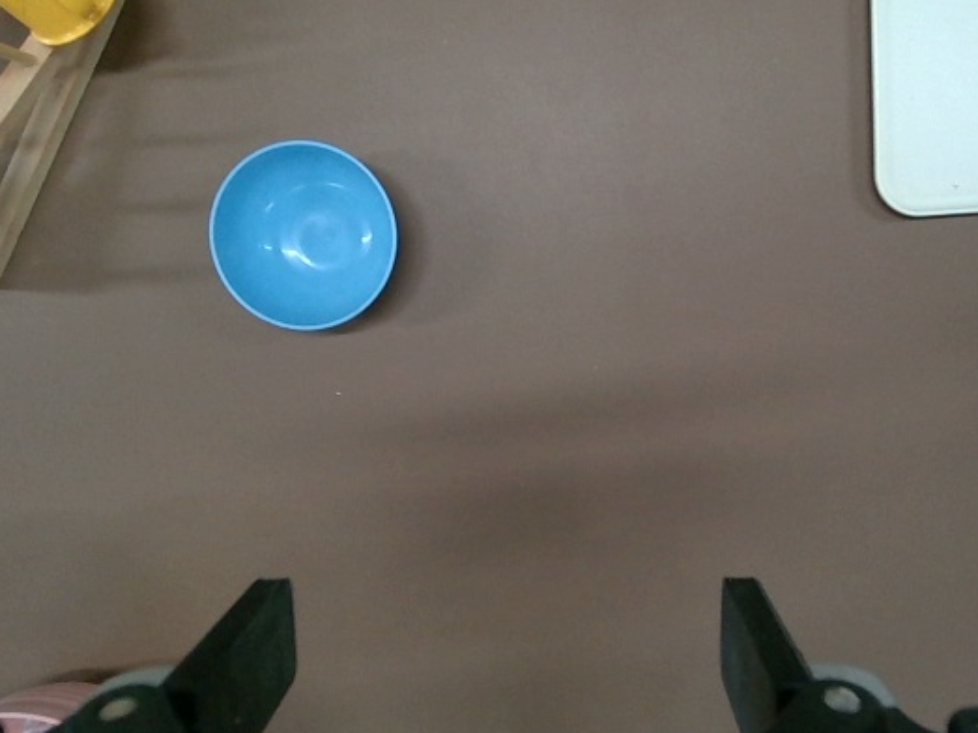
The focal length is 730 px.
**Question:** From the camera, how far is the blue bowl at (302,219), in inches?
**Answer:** approx. 22 in

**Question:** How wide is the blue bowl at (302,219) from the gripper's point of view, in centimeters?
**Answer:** approx. 13 cm

